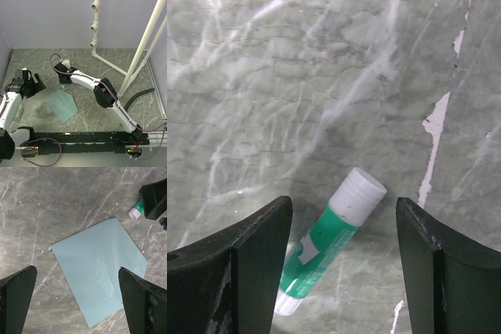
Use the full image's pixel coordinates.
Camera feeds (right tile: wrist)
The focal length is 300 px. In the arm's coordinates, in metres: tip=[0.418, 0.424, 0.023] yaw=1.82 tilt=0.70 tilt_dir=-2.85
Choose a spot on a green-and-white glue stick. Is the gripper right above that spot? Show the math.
Green-and-white glue stick: pixel (333, 240)
Where the gripper would land: (343, 203)
Error right in the image ≈ -0.004 m
Error up in the image ≈ -0.015 m
Image right, in the arm's axes = (cos(yaw), sin(yaw)) = (cos(1.82), sin(1.82)) = (-0.247, 0.969)
Image up, in the arm's axes = (-sin(yaw), cos(yaw)) = (-0.969, -0.247)
Move = error right · image right + error up · image up = -0.004 · (-0.247, 0.969) + (-0.015) · (-0.969, -0.247) = (0.016, 0.000) m
New position = tip + move = (0.418, 0.424) + (0.016, 0.000) = (0.434, 0.424) m
Distance to move = √(0.016² + 0.000²) = 0.016 m
Lined up (within 0.02 m)? 0.016 < 0.02, so yes
